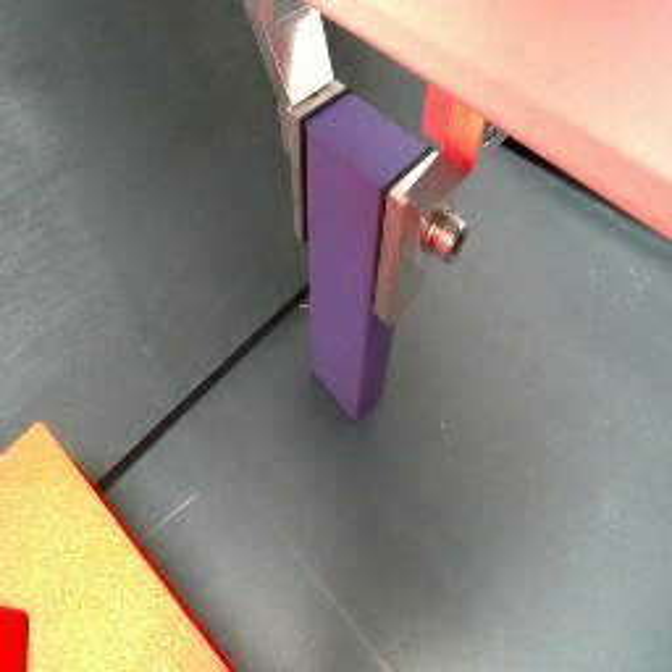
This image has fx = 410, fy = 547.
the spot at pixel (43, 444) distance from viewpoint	13.2 centimetres.
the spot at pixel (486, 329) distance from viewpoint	21.6 centimetres.
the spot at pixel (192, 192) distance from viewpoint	19.0 centimetres.
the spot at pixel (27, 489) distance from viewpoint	12.4 centimetres.
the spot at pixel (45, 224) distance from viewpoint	16.0 centimetres.
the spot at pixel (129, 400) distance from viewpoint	17.5 centimetres.
